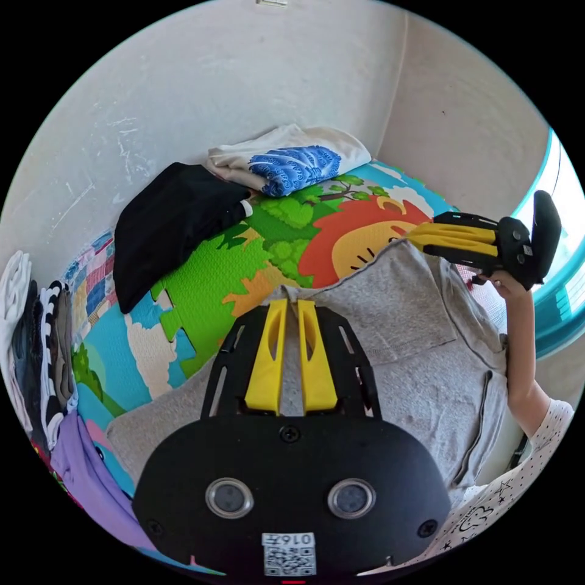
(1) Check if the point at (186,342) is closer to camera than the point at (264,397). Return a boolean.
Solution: false
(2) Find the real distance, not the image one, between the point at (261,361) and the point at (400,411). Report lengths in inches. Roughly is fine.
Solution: 8
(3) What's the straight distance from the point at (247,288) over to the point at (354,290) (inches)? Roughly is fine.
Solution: 6
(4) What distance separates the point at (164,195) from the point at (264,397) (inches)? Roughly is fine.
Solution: 16
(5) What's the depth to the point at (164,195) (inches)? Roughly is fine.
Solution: 10
